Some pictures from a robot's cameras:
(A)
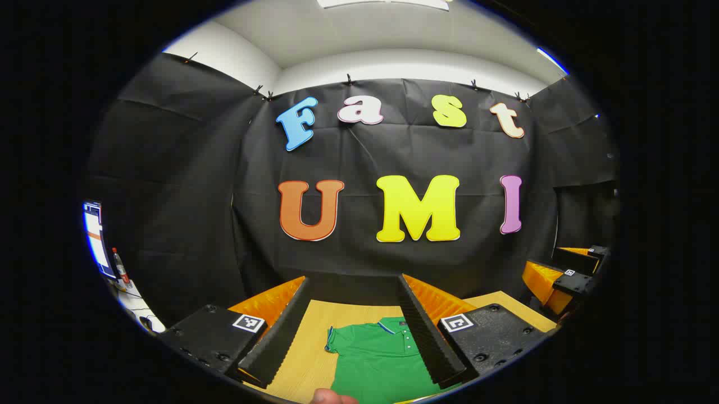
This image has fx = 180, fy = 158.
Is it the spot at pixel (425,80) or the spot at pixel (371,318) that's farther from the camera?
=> the spot at pixel (425,80)
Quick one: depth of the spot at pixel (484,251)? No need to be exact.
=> 60cm
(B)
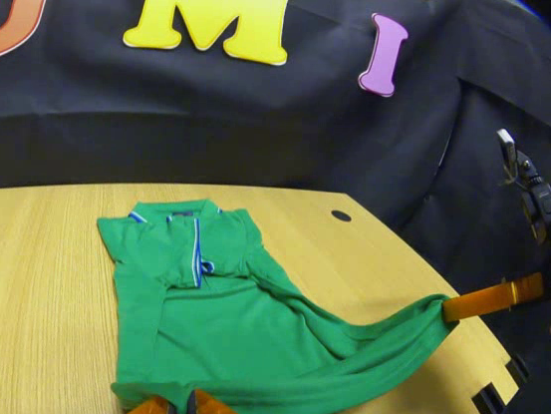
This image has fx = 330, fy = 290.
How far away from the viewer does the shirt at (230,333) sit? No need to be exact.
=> 30cm
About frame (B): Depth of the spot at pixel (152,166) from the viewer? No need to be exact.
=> 61cm
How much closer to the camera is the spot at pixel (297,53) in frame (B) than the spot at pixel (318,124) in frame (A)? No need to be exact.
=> 22cm
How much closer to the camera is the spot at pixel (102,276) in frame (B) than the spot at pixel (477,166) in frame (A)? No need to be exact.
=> 34cm
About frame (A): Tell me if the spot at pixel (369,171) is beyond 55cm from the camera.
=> yes
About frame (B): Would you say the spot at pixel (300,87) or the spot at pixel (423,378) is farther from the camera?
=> the spot at pixel (300,87)
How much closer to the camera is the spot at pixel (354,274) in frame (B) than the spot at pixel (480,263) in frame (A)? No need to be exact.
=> 12cm
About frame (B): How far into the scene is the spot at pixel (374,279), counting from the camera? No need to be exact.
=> 49cm
